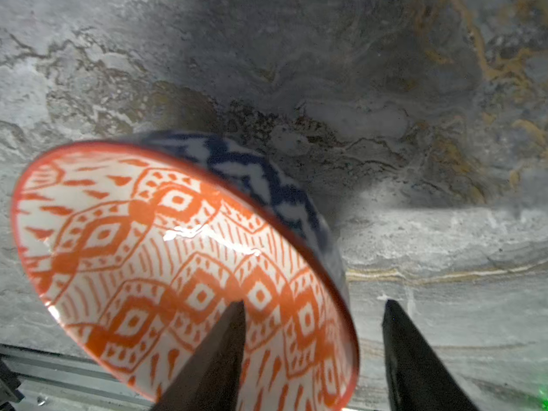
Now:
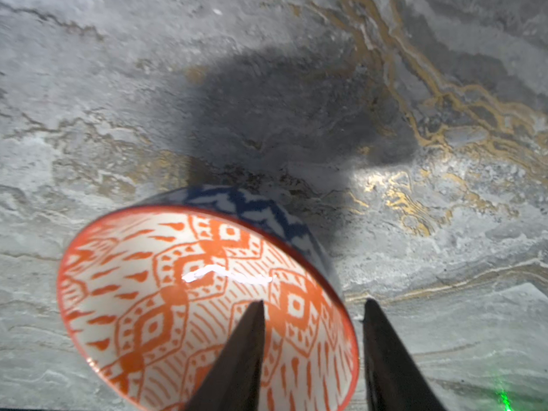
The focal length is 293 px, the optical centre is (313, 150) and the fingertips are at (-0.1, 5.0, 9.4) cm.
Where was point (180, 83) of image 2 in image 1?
out of view
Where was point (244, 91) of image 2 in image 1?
[254, 1]
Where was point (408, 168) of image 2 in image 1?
[464, 110]
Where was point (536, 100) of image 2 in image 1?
out of view
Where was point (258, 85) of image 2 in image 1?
out of view
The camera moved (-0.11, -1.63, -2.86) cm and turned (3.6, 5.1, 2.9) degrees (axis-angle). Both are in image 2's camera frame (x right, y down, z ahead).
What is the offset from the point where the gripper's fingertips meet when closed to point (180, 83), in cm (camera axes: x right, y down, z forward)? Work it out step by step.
Same point in image 1: out of view, so can't triangulate
Depth by eye ≈ 13.5 cm
Right of the camera ≈ -6.1 cm
Down from the camera ≈ -2.9 cm
Offset = (right, down, depth) - fingertips = (-6.1, -2.9, 13.5) - (-0.1, 5.0, 9.4) = (-6.0, -7.9, 4.1) cm
Between the fingers? no
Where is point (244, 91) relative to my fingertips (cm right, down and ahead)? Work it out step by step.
Same point in image 1: (254, 1)
Lens distortion: small
With the camera's turn undone = (254, 1) rotated by (-3.6, -5.1, -2.9) degrees = (221, 24)
Shift in y = 24 - 91 = -67 px
Pixels from centre = 24 - 150 = -126 px
Depth = (focal length · move down - pixels from centre · move ahead) / shift = (293 · (-1.63) - (-126) · (-2.86)) / (-67) = (-477.59 - 360.36) / (-67) = -837.95 / (-67) = 12.5 cm
Right of the camera = (x - centre x) · depth / focal length = (244 - 313) · 12.5 / 293 = -2.9 cm
Down from the camera = (y - centre y) · depth / focal length = (91 - 150) · 12.5 / 293 = -2.5 cm
Offset = (right, down, depth) - fingertips = (-2.9, -2.5, 12.5) - (-0.1, 5.0, 9.4) = (-2.8, -7.5, 3.1) cm
Between the fingers? no
